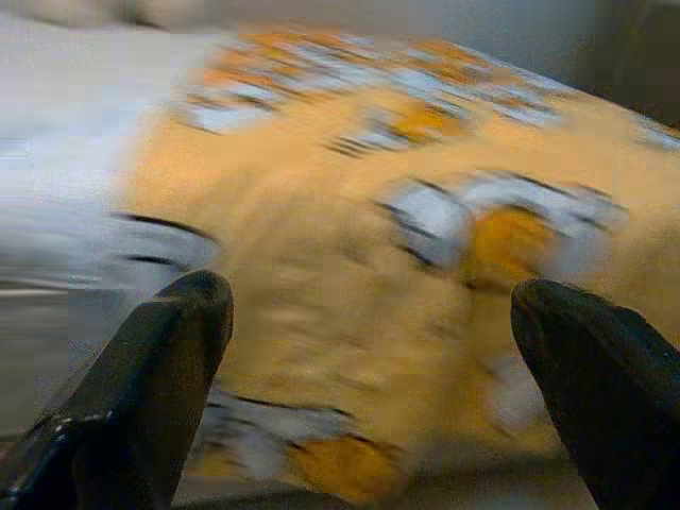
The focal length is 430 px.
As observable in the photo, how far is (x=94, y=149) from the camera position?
1.693 ft

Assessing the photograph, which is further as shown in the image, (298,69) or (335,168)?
(298,69)

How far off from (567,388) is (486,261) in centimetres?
46.6

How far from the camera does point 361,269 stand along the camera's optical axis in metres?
0.497

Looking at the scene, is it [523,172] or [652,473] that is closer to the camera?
[652,473]

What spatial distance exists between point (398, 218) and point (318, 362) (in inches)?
7.57

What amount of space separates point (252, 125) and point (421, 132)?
0.782ft

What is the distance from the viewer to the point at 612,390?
69mm

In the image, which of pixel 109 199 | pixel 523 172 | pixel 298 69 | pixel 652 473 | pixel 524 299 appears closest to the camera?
pixel 652 473

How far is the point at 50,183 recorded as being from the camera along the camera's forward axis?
1.519 feet

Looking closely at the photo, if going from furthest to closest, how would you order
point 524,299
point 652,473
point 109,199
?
point 109,199 → point 524,299 → point 652,473

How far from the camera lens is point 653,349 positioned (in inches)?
2.66

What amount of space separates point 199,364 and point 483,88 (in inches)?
37.55

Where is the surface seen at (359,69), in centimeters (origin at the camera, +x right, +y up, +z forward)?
(4.6, 41.2, 98.4)

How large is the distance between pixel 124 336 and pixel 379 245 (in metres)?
0.435

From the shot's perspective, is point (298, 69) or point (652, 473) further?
point (298, 69)

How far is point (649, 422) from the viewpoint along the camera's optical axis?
0.062 metres

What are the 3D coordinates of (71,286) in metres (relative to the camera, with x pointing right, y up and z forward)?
(-0.284, -0.038, 0.458)

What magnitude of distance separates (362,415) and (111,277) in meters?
0.328

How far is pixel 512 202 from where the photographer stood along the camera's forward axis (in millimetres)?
541

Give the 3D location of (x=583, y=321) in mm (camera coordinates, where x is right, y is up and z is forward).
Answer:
(43, -13, 76)

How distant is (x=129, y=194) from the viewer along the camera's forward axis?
0.455 metres

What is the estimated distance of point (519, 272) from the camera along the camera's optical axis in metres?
0.544
